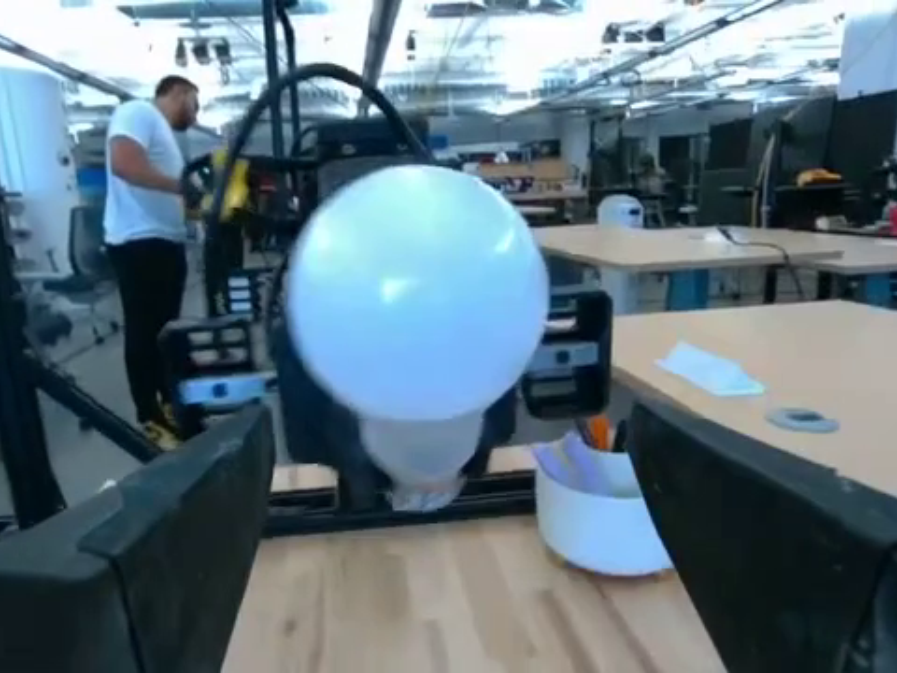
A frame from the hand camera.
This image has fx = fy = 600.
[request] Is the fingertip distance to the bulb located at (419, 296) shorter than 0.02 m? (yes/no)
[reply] No.
